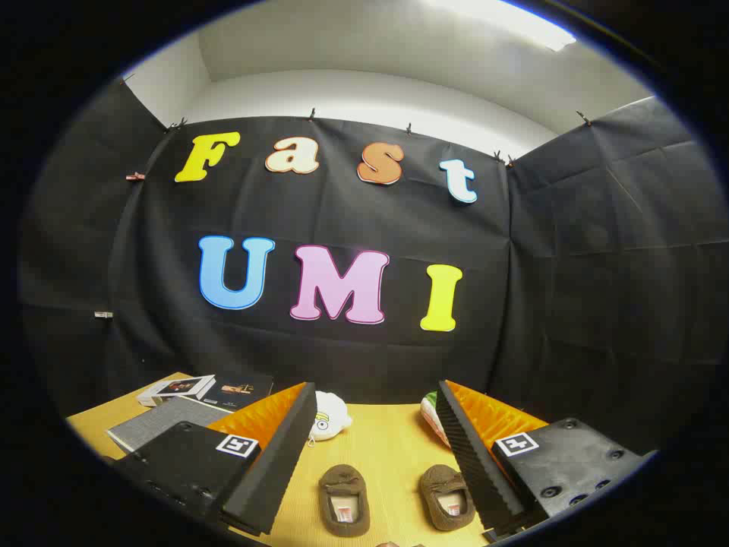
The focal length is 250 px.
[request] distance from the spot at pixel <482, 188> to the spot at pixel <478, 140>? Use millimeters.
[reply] 487 mm
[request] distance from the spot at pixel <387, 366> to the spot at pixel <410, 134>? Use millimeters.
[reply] 1248 mm
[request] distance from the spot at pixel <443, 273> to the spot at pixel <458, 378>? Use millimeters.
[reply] 555 mm
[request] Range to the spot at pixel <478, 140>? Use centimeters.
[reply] 122.6 cm
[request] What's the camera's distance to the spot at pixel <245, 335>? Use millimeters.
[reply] 853 mm
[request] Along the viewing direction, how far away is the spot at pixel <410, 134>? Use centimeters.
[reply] 106.4 cm
